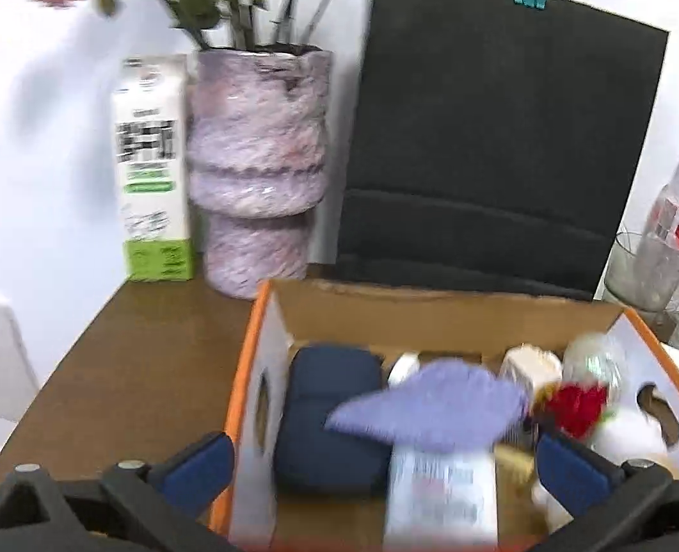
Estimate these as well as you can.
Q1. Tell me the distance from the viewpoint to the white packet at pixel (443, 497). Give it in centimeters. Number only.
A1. 24.3

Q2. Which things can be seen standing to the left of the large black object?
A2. A carton and a vase with stems

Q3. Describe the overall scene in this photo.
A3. An open box with orange edges sits on a brown table, holding a mix of items including a dark blue padded item and a light purple piece. Behind it are a rough-textured vase with stems, a white and green carton and a large black panel-like object. Two gripper fingers with blue pads reach in from the bottom.

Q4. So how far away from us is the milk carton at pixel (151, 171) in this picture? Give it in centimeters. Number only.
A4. 44.1

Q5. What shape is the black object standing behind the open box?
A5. It is roughly rectangular and flat.

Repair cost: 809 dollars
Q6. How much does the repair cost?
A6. The repair costs 809 dollars.

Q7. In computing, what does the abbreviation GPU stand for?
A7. Graphics processing unit

